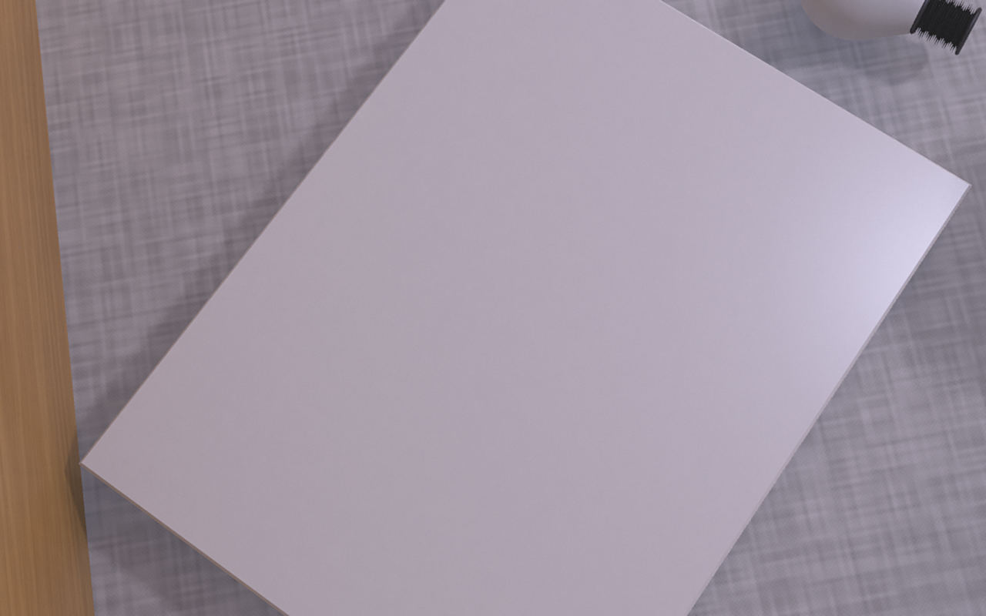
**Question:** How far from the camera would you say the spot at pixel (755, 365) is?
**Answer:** Approx. 46.8 cm

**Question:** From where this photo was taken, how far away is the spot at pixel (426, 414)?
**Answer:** Approx. 46.8 cm

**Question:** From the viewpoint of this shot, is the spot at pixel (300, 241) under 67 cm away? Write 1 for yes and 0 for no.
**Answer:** 1

